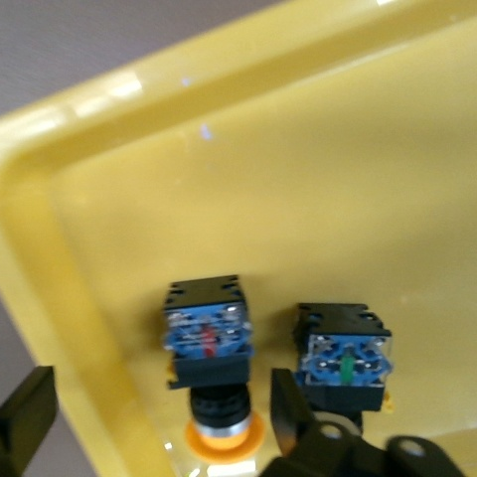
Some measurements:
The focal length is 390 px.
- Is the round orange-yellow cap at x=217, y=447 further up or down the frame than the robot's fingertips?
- down
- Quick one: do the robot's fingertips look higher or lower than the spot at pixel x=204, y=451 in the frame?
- higher
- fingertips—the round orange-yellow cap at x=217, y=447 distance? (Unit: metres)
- 0.044 metres
